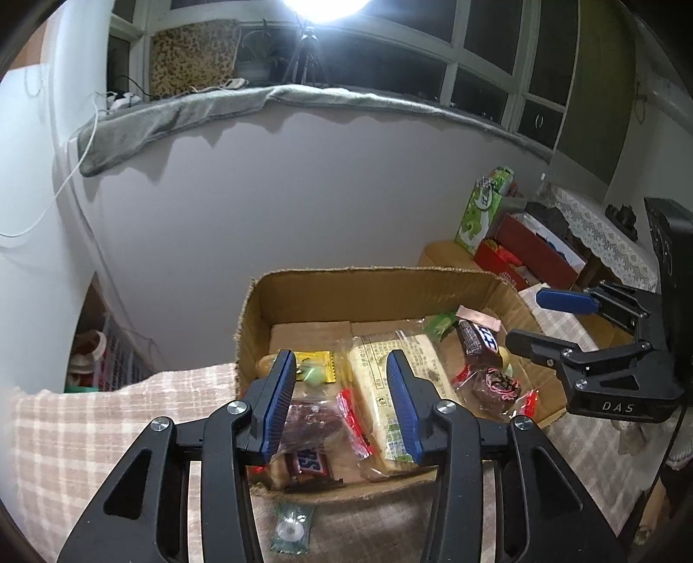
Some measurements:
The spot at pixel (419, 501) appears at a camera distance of 14.9 cm.
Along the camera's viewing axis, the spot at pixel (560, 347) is 11.7 cm out.
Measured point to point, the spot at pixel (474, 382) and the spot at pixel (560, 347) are 9.6 cm apart.
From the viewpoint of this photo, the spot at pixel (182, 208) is 46.8 cm away.
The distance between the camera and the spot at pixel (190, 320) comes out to 66.7 cm.
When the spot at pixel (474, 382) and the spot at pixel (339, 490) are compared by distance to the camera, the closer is the spot at pixel (339, 490).
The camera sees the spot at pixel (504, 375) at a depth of 19.7 cm.
